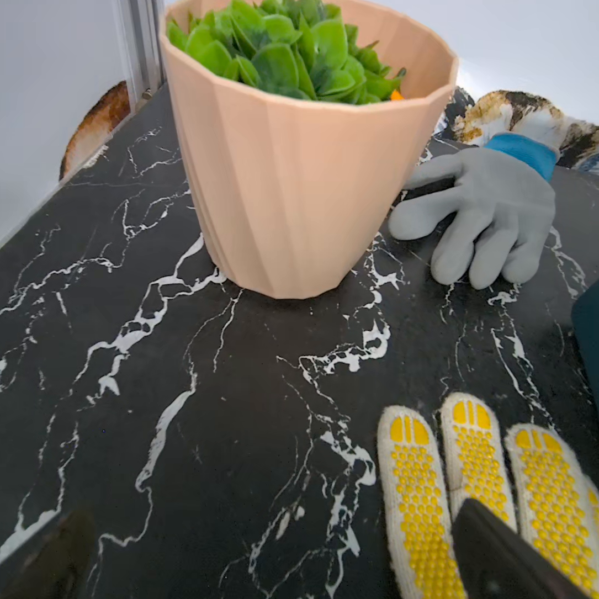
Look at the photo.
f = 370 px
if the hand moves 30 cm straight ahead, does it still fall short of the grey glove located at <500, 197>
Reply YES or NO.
NO.
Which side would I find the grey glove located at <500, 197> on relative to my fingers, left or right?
right
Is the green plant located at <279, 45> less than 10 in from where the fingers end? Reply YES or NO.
YES.
